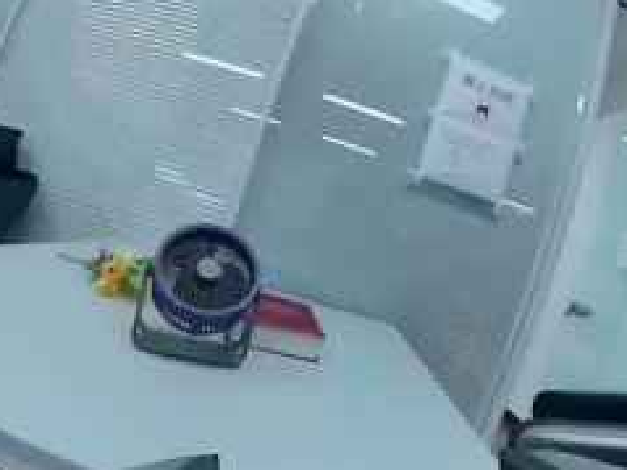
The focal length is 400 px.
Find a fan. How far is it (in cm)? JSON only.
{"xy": [198, 300], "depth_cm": 52.1}
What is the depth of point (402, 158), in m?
1.307
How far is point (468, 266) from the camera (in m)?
1.384
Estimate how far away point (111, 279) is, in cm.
66.5
